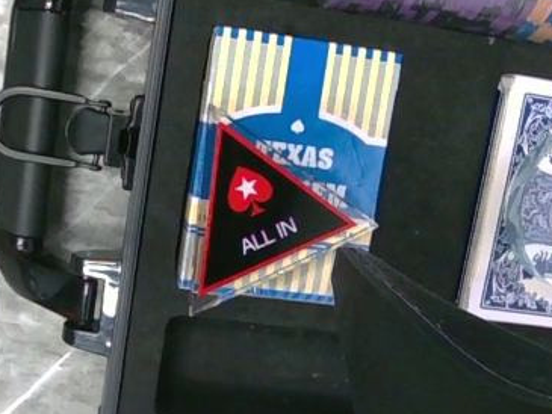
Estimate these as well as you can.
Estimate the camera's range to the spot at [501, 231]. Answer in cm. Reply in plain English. The spot at [501, 231] sits about 25.1 centimetres away.
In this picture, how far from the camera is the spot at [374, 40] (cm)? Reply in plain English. 23.4 centimetres, roughly.
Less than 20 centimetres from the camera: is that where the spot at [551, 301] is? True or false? False
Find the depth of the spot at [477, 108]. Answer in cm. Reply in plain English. Close to 24.7 centimetres.
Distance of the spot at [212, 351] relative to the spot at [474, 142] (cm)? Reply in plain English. ~12.6 centimetres
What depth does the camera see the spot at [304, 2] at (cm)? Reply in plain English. Roughly 24.8 centimetres from the viewpoint.
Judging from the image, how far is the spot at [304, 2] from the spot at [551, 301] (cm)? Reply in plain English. That's roughly 14.4 centimetres.
